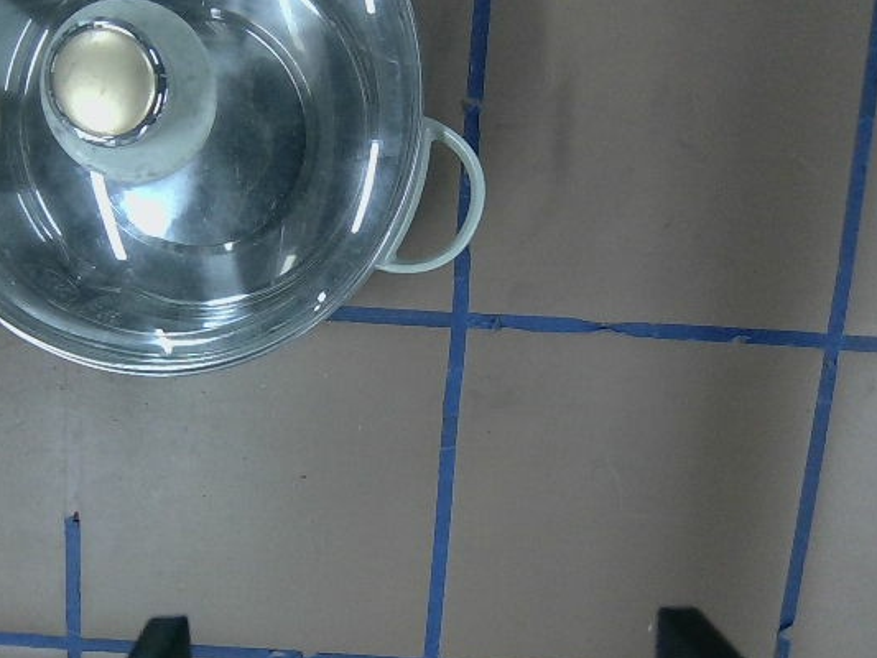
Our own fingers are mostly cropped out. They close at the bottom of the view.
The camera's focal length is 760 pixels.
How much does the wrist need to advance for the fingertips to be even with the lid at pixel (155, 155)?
14.3cm.
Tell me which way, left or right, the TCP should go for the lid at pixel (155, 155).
Left.
